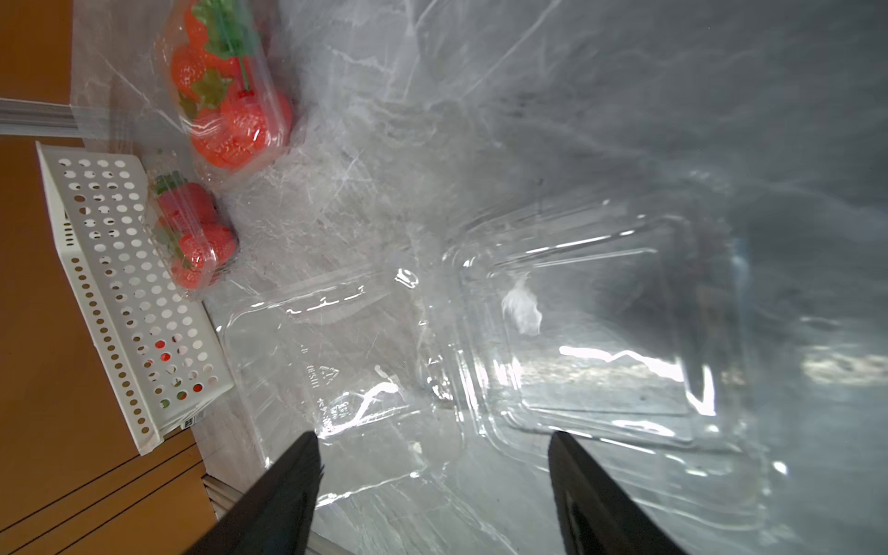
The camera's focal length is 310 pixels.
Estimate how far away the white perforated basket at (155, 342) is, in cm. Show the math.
True size ≈ 32.4 cm
Opposite edges: (76, 148), (187, 419)
Size in pixels = √((187 - 76)² + (419 - 148)²) = 293 px
Distance = focal length × true size / size in pixels = 310 × 32.4 / 293 = 34.3 cm
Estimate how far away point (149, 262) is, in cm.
37.3
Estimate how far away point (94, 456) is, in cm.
54.8
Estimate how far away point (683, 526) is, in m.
0.122
